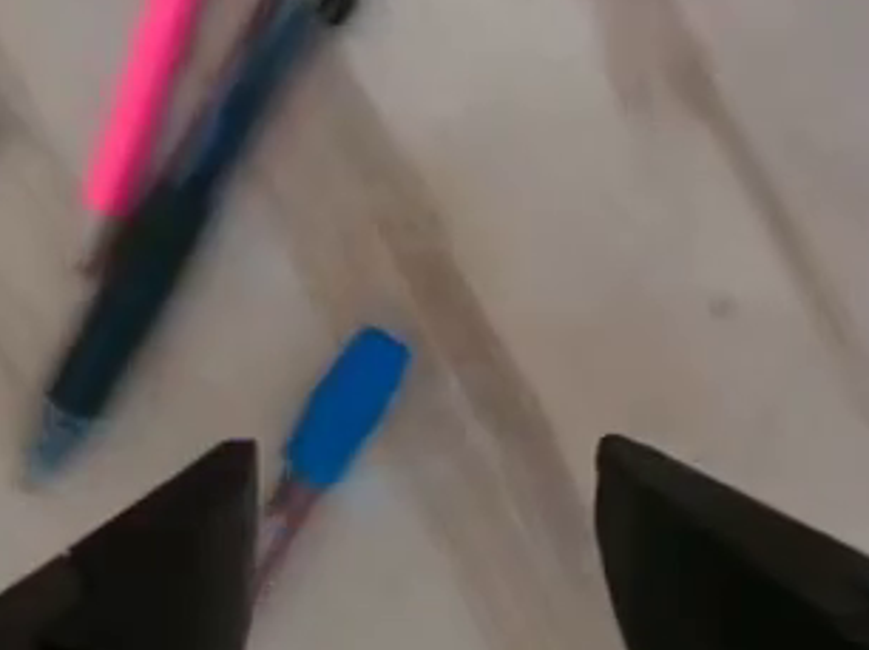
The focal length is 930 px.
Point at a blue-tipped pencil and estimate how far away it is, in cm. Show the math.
Location: (347, 404)
Opposite edges: (286, 436), (345, 476)
Size in the image = √((345 - 286)² + (476 - 436)²) = 71 px
True size ≈ 1.1 cm
Depth = focal length × true size / size in the image = 930 × 1.1 / 71 = 14.4 cm
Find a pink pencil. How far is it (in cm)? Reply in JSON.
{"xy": [168, 15], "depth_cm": 13.1}
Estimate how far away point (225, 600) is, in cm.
8.7
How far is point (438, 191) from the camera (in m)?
0.135
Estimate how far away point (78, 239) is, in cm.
14.0
